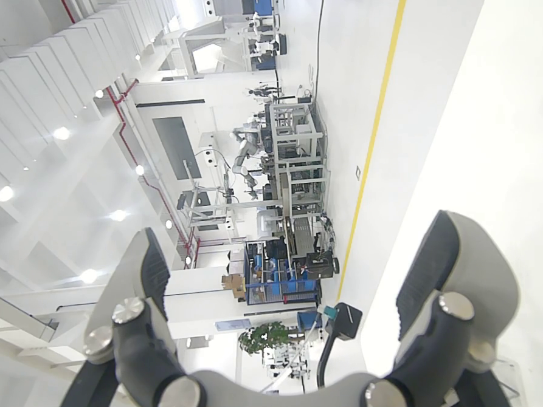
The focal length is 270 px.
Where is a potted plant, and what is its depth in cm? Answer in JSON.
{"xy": [271, 334], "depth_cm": 571.8}
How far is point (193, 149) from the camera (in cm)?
637.0
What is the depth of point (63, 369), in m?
5.13
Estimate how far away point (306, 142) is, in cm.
404.6
